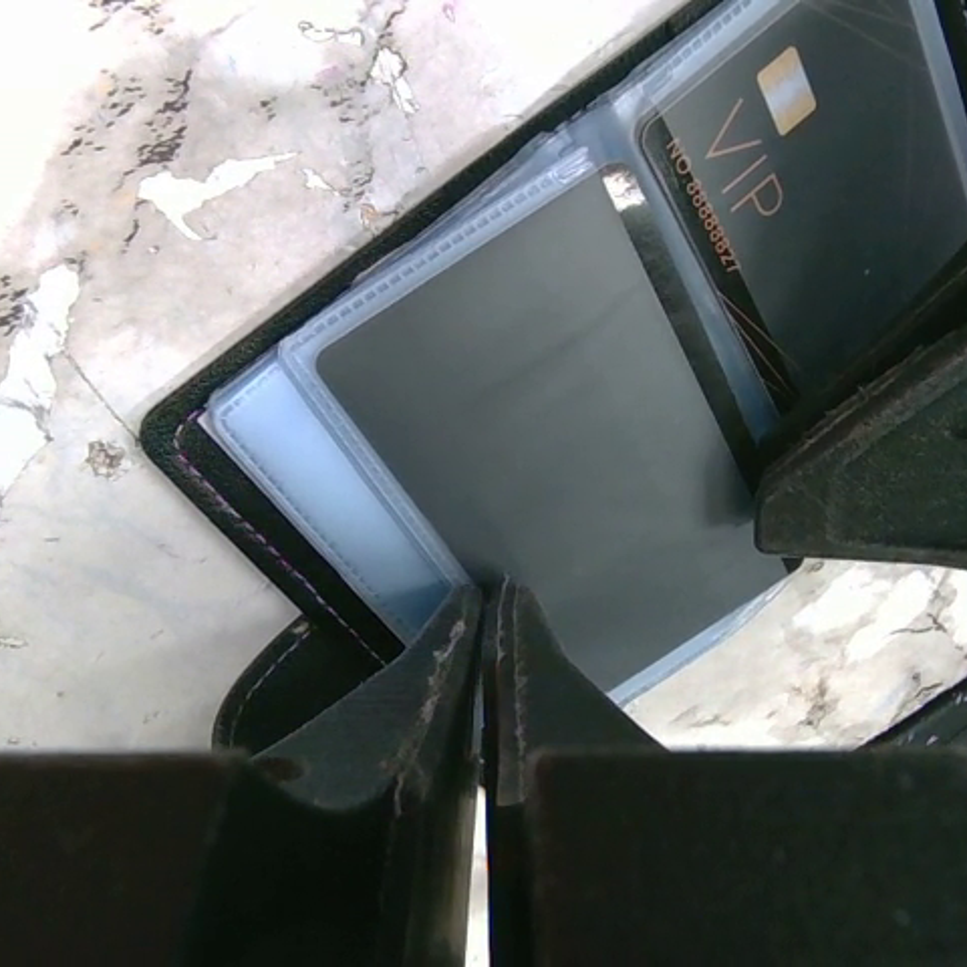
Query: If a vertical line swept across the image from left to right, which would it hit last: the grey credit card @ [516, 391] or the dark card @ [800, 150]?
Result: the dark card
Query: Reading this photo left to right like a line of text, which comes first, the grey credit card @ [516, 391] or the dark card @ [800, 150]?
Result: the grey credit card
Query: If someone viewed this photo upside down, would the dark card @ [800, 150] look lower than the grey credit card @ [516, 391] to them?
Result: yes
